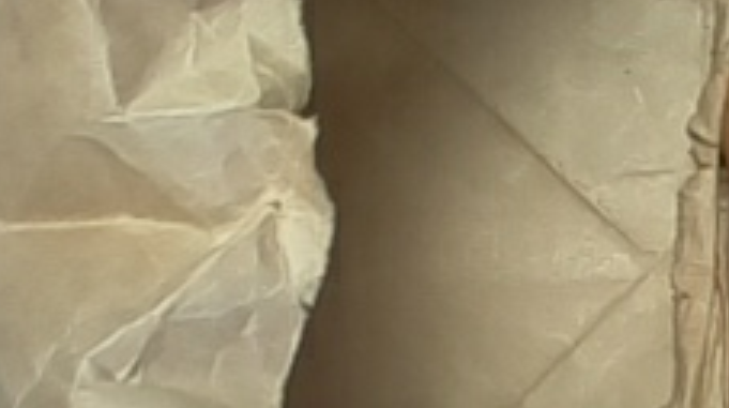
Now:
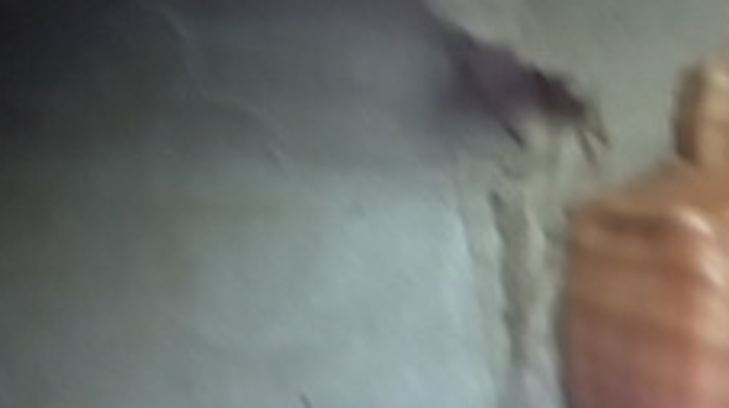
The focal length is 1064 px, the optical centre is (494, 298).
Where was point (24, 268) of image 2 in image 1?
[530, 5]
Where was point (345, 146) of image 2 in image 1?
out of view
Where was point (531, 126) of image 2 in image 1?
out of view
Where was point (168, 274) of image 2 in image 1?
[584, 15]
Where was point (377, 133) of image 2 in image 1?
out of view
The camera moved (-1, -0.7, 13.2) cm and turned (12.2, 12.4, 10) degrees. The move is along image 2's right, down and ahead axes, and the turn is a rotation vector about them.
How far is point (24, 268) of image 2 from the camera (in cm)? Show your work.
In image 1: (530, 5)
Lens distortion: too large to triangulate
Estimated depth ≈ 7.8 cm
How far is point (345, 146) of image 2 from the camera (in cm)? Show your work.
In image 1: out of view, so can't triangulate
Estimated depth ≈ 8.2 cm
